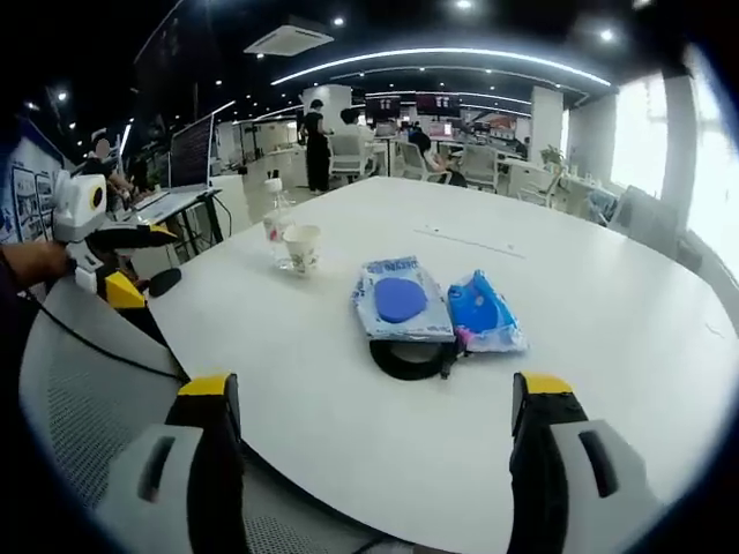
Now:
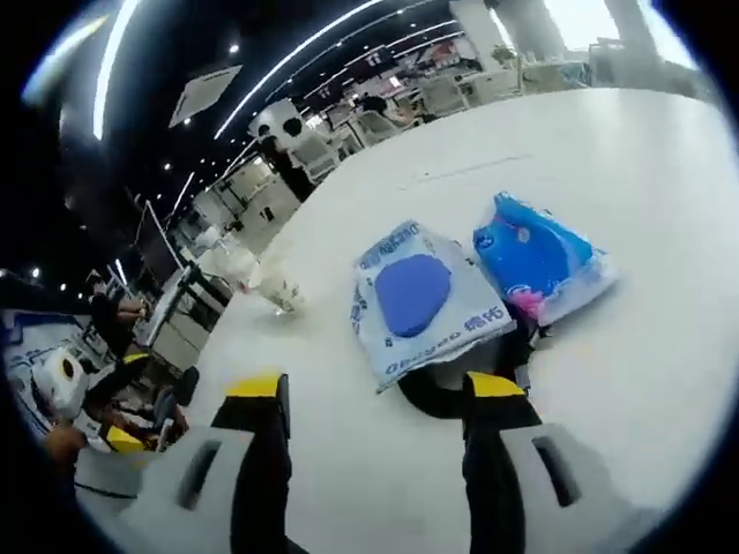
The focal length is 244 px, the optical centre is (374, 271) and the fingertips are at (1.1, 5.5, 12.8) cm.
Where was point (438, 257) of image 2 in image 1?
[423, 288]
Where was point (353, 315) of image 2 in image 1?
[353, 296]
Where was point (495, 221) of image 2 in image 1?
[468, 285]
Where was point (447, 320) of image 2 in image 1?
[417, 322]
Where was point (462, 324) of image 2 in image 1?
[425, 326]
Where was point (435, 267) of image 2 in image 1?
[419, 292]
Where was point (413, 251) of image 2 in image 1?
[408, 277]
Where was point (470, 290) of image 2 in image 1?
[436, 314]
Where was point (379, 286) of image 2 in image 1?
[377, 287]
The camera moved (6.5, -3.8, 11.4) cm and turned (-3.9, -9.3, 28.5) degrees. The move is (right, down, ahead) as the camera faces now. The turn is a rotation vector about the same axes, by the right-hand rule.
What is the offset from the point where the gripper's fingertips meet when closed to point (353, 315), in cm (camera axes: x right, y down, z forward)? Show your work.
Same point in image 1: (353, 296)
Lens distortion: small
With the camera's turn undone = (353, 296) rotated by (3.9, 9.3, -28.5) degrees = (402, 277)
Disparity in x = 402 - 353 = 49 px
Pixels from centre = 402 - 374 = 28 px
Depth = (focal length * move right - pixels from centre * move ahead) / disparity = (244 * 6.5 - 28 * 11.4) / 49 = (1586 - 319.2) / 49 = 1266.8 / 49 = 25.9 cm
Right of the camera = (x - centre x) * depth / focal length = (353 - 374) * 25.9 / 244 = -2.2 cm
Down from the camera = (y - centre y) * depth / focal length = (315 - 271) * 25.9 / 244 = 4.7 cm
From the fingertips = (right, down, depth) - fingertips = (-2.2, 4.7, 25.9) - (1.1, 5.5, 12.8) = (-3.3, -0.8, 13.1) cm
Between the fingers? no
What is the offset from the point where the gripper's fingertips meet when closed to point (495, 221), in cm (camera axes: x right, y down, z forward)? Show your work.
Same point in image 1: (468, 285)
Lens distortion: too large to triangulate
Depth by eye ~ 22.8 cm
Right of the camera ~ 12.7 cm
Down from the camera ~ -5.3 cm
From the fingertips = (right, down, depth) - fingertips = (12.7, -5.3, 22.8) - (1.1, 5.5, 12.8) = (11.6, -10.8, 10.0) cm
Between the fingers? no
